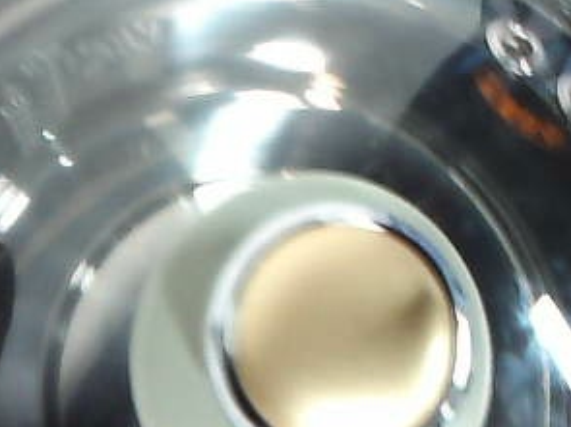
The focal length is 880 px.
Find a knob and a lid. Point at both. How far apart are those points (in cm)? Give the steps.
Knob: at (326, 350), depth: about 15.0 cm
Lid: at (66, 128), depth: about 25.2 cm
Offset in the image plane: about 8.0 cm
Depth offset = 25.2 - 15.0 = 10.2 cm
Straight-line distance = sqrt(offset in the image plane^2 + depth offset^2) = sqrt(8.0^2 + 10.2^2) = 13.0 cm
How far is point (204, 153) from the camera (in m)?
0.290
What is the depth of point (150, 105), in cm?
26.5
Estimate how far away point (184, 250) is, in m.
0.176
